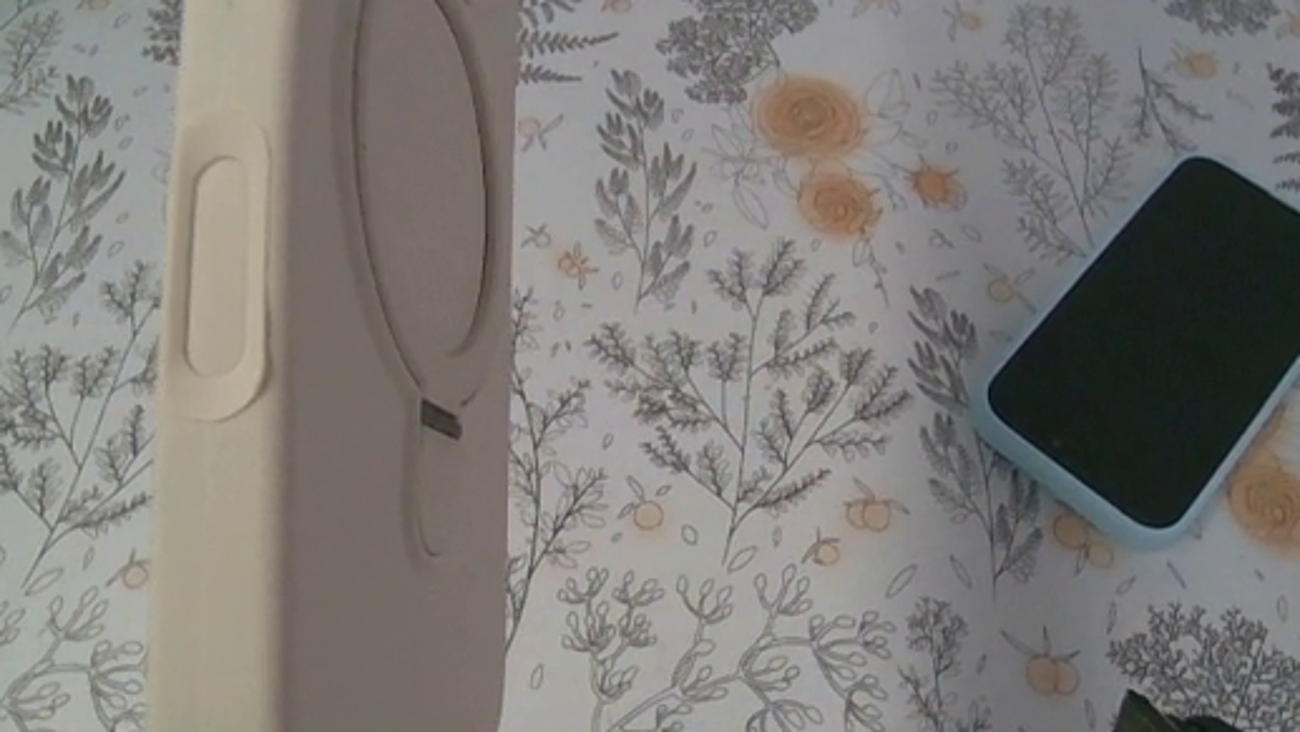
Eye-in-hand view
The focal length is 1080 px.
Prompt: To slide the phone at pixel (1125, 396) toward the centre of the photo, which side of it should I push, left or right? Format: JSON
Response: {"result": "right"}

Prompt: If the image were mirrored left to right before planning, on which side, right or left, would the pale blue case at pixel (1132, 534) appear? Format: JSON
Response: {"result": "left"}

